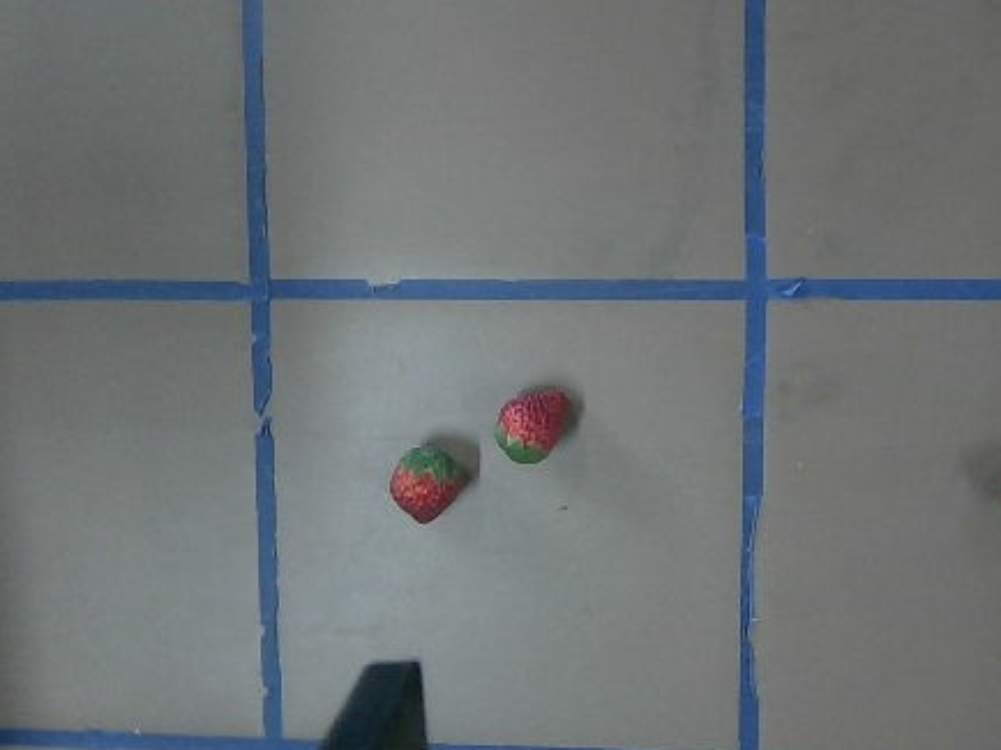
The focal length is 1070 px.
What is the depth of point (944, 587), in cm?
51.8
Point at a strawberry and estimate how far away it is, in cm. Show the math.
Location: (425, 483)
Edge pixels: (400, 507), (449, 458)
Size in pixels = √((449 - 400)² + (507 - 458)²) = 69 px
Physical size ≈ 3.2 cm
Depth = focal length · physical size / size in pixels = 1070 · 3.2 / 69 = 49.6 cm
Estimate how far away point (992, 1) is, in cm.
49.6
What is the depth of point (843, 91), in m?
0.504
